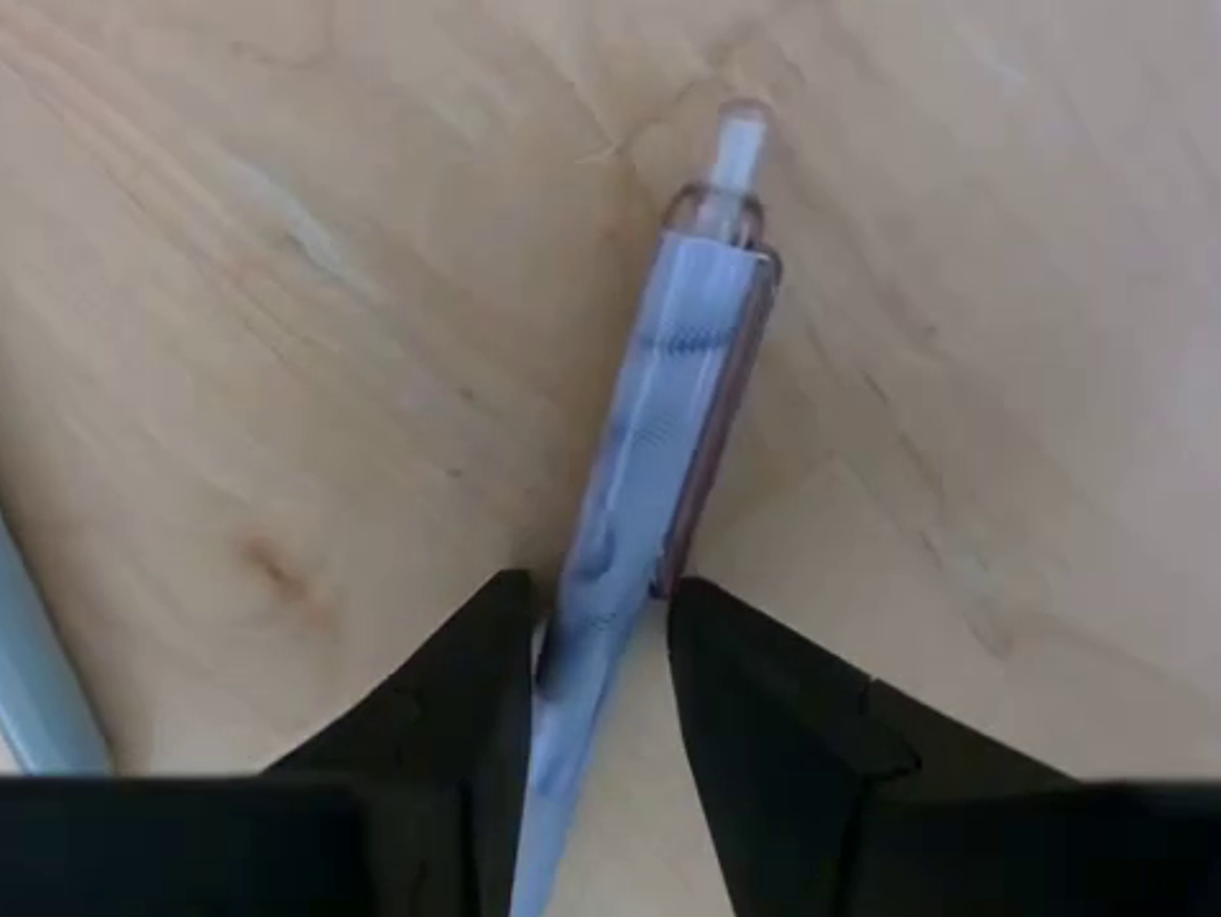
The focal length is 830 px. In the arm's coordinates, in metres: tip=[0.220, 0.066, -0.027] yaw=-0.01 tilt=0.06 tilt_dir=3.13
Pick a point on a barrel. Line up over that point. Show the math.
Barrel: at (591, 601)
Going straight down, the gripper lands at: (597, 602)
Error right in the picture ≈ -0.002 m
Error up in the picture ≈ 0.009 m
Picture right, in the arm's axes = (cos(yaw), sin(yaw)) = (cos(-0.01), sin(-0.01)) = (1.000, -0.010)
Picture up, in the arm's axes = (-sin(yaw), cos(yaw)) = (0.010, 1.000)
Move = error right · picture right + error up · picture up = -0.002 · (1.000, -0.010) + 0.009 · (0.010, 1.000) = (-0.002, 0.009) m
Target = tip + move = (0.220, 0.066) + (-0.002, 0.009) = (0.218, 0.075) m
Distance to move = √((-0.002)² + 0.009²) = 0.009 m
Lined up before moving (within 0.02 m)? 0.009 < 0.02, so yes
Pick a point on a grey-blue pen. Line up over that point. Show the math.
Grey-blue pen: at (655, 412)
Going straight down, the gripper lands at: (597, 602)
Error right in the picture ≈ 0.005 m
Error up in the picture ≈ 0.031 m
Picture right, in the arm's axes = (cos(yaw), sin(yaw)) = (cos(-0.01), sin(-0.01)) = (1.000, -0.010)
Picture up, in the arm's axes = (-sin(yaw), cos(yaw)) = (0.010, 1.000)
Move = error right · picture right + error up · picture up = 0.005 · (1.000, -0.010) + 0.031 · (0.010, 1.000) = (0.005, 0.031) m
Target = tip + move = (0.220, 0.066) + (0.005, 0.031) = (0.225, 0.097) m
Distance to move = √(0.005² + 0.031²) = 0.031 m
Lined up before moving (within 0.02 m)? 0.031 ≥ 0.02, so no
